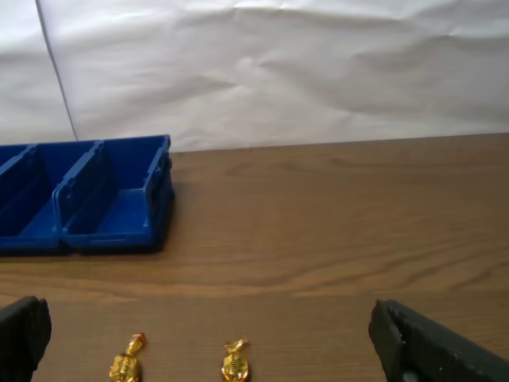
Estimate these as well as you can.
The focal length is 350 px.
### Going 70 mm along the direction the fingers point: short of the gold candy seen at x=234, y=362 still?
Yes.

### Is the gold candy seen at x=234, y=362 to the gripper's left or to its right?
Right.

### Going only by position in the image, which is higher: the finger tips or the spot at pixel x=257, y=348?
The finger tips.

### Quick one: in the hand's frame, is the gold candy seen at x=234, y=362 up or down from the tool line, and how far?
Down: 162 mm.

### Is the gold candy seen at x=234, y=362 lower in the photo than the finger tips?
Yes.

